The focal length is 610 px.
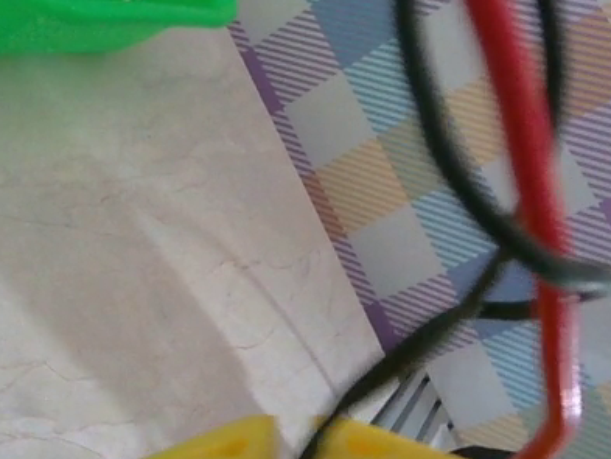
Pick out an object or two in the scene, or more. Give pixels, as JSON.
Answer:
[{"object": "black cable", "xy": [420, 106]}]

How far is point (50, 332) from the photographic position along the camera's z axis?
0.32 m

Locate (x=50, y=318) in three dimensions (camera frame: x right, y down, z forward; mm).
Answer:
(-134, 47, 319)

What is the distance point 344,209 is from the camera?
741 mm

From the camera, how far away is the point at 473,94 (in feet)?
2.18

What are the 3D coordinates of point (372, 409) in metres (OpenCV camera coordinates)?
(0.062, 0.169, 0.576)

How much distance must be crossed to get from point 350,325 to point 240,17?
0.41 meters

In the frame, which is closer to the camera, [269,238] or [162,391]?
[162,391]

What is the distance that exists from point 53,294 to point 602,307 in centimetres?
54.9

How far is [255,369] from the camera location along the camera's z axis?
1.478 feet

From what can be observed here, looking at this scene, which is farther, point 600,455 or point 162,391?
point 600,455

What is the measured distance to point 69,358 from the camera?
31.8 cm

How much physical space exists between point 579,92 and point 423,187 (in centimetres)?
18.7

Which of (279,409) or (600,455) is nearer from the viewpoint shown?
(279,409)

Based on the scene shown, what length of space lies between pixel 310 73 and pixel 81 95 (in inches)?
14.50

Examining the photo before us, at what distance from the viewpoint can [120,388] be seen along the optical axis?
13.33 inches

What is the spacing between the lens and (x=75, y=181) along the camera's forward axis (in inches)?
14.86

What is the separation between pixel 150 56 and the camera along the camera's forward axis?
1.692ft
